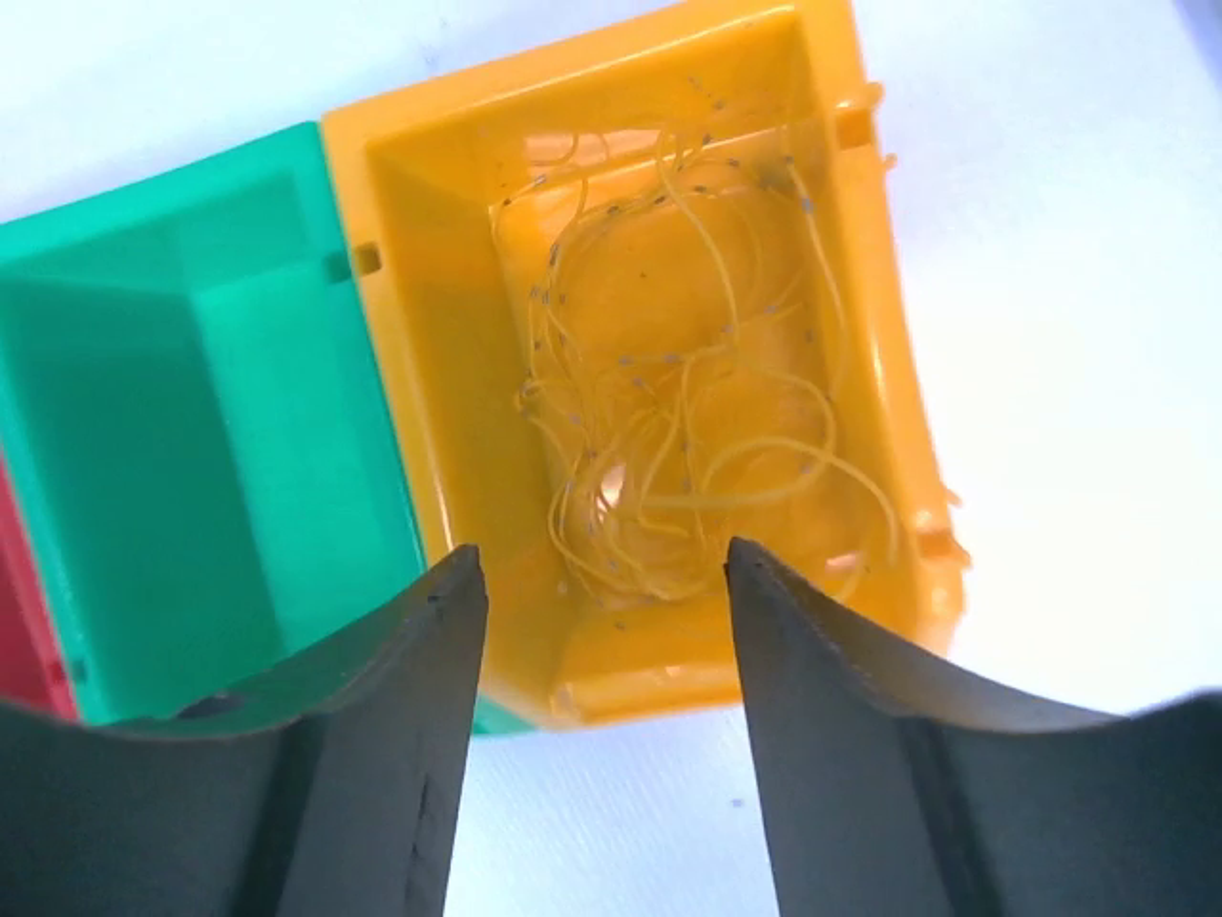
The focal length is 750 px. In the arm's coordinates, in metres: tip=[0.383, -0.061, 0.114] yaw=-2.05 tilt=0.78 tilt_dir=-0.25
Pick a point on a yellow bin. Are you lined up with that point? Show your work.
Yellow bin: pixel (430, 363)
Spot straight below the gripper: (675, 486)
Gap right in the picture ≈ -0.051 m
Gap up in the picture ≈ 0.039 m
Picture right, in the arm's axes = (cos(yaw), sin(yaw)) = (cos(-2.05), sin(-2.05)) = (-0.461, -0.887)
Picture up, in the arm's axes = (-sin(yaw), cos(yaw)) = (0.887, -0.461)
Move = gap right · picture right + gap up · picture up = -0.051 · (-0.461, -0.887) + 0.039 · (0.887, -0.461) = (0.058, 0.027) m
New position = tip + move = (0.383, -0.061) + (0.058, 0.027) = (0.441, -0.034) m
Distance to move = √(0.058² + 0.027²) = 0.064 m
Lined up (within 0.02 m)? 0.064 ≥ 0.02, so no
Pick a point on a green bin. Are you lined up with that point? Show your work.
Green bin: pixel (191, 423)
Spot straight below the gripper: (675, 486)
Gap right in the picture ≈ -0.169 m
Gap up in the picture ≈ 0.019 m
Picture right, in the arm's axes = (cos(yaw), sin(yaw)) = (cos(-2.05), sin(-2.05)) = (-0.461, -0.887)
Picture up, in the arm's axes = (-sin(yaw), cos(yaw)) = (0.887, -0.461)
Move = gap right · picture right + gap up · picture up = -0.169 · (-0.461, -0.887) + 0.019 · (0.887, -0.461) = (0.095, 0.141) m
New position = tip + move = (0.383, -0.061) + (0.095, 0.141) = (0.478, 0.080) m
Distance to move = √(0.095² + 0.141²) = 0.170 m
Lined up (within 0.02 m)? 0.170 ≥ 0.02, so no
